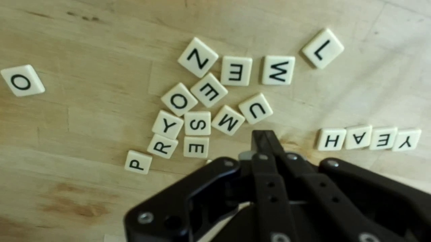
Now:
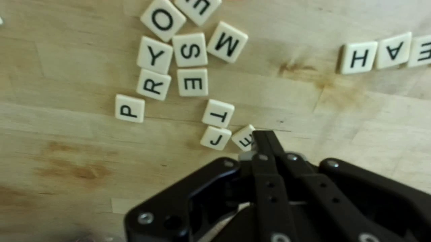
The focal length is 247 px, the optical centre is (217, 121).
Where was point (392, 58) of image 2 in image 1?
[357, 143]
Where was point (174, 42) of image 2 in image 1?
[186, 117]
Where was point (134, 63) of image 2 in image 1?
[149, 129]
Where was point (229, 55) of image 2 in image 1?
[229, 130]
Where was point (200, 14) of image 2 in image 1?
[209, 100]
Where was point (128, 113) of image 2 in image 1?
[136, 166]
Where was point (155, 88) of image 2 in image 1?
[163, 149]
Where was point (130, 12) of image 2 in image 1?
[153, 92]
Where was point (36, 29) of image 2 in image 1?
[71, 96]
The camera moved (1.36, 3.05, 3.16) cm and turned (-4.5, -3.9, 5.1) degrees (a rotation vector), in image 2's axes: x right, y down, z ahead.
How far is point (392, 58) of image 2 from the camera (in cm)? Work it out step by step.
Match in image 1: (357, 143)
Lens distortion: small
Corrected for the turn = (357, 143) rotated by (4.5, 3.9, -5.1) degrees = (380, 110)
Parallax in y = 110 - 58 = 52 px
Pixels from centre = 110 - 121 = -11 px
Depth = (focal length × move down - pixels from centre × move ahead) / parallax = (247 × 3.05 - (-11) × 3.16) / 52 = (753.35 - (-34.76)) / 52 = 788.11 / 52 = 15.2 cm
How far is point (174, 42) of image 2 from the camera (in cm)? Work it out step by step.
Match in image 1: (186, 117)
Lens distortion: small
Corrected for the turn = (186, 117) rotated by (4.5, 3.9, -5.1) degrees = (202, 100)
Parallax in y = 100 - 42 = 58 px
Pixels from centre = 100 - 121 = -21 px
Depth = (focal length × move down - pixels from centre × move ahead) / parallax = (247 × 3.05 - (-21) × 3.16) / 58 = (753.35 - (-66.36)) / 58 = 819.71 / 58 = 14.1 cm
